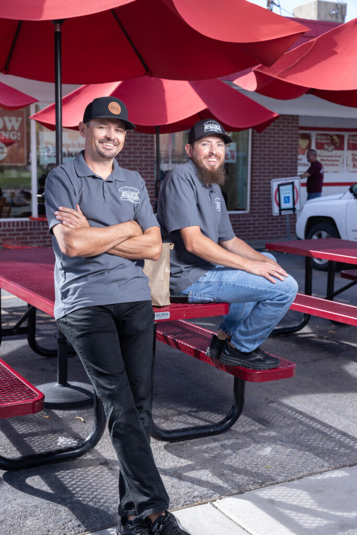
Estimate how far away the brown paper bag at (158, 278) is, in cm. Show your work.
Edges: (162, 242), (158, 306)
Actual size ≈ 36.5 cm
Apparent size = √((162 − 158)² + (306 − 242)²) = 64 px
Focal length ≈ 590 px
Depth = focal length × actual size / apparent size = 590 × 36.5 / 64 = 336.5 cm
